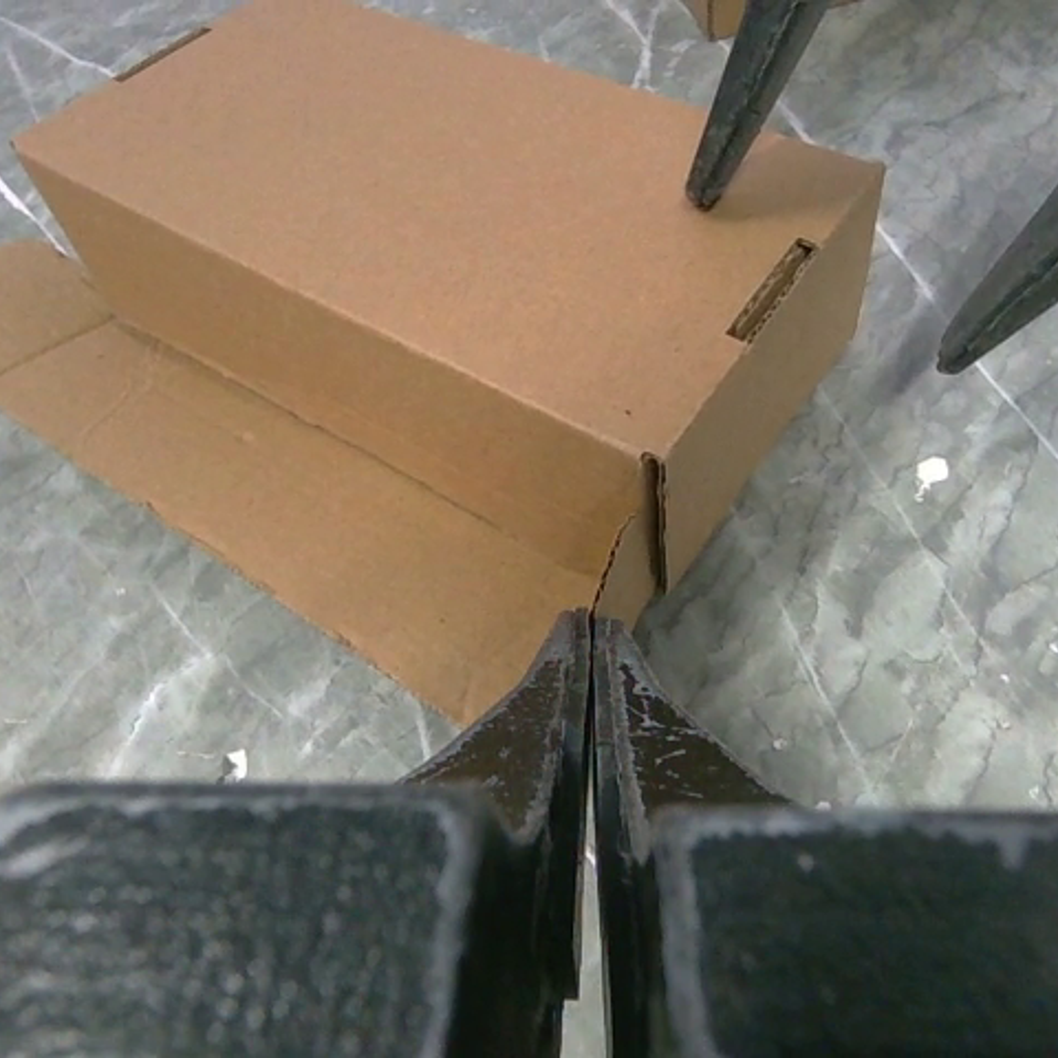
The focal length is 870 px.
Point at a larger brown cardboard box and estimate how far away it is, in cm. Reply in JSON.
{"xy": [402, 325], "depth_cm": 16.3}
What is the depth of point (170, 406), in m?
0.213
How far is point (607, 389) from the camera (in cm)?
15.3
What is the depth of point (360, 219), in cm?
18.0
